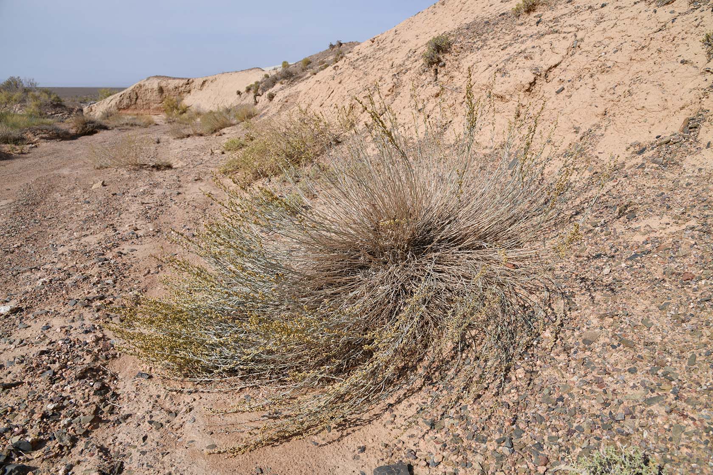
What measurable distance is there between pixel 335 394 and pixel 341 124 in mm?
2082

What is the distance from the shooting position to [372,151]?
4.95 meters

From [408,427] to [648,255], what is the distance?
1710 millimetres

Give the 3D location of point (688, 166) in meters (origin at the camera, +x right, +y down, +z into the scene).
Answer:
(2.34, -0.50, 2.62)

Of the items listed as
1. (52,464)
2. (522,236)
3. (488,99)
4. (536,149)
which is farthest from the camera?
(488,99)

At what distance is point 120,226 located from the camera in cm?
478

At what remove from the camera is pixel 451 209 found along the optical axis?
9.41 feet

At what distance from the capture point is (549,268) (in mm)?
2430

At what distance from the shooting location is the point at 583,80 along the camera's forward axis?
3910 mm

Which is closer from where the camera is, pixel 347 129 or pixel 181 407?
pixel 181 407

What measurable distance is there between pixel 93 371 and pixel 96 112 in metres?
21.8

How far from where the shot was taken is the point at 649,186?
2660 mm

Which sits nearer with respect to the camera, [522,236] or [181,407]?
[181,407]

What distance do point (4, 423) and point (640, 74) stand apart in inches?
217

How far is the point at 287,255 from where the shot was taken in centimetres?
279

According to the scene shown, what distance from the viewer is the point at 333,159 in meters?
3.53

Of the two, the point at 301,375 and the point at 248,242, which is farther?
the point at 248,242

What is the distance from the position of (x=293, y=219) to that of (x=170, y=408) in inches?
57.6

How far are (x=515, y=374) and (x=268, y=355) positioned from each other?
4.62 ft

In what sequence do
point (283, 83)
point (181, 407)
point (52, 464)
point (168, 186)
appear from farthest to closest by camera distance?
point (283, 83), point (168, 186), point (181, 407), point (52, 464)

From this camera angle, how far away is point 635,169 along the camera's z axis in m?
2.89

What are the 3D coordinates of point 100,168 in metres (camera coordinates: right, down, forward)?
(-5.46, -1.48, 7.93)

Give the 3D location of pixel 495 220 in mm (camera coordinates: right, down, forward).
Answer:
(1023, -123, 2734)
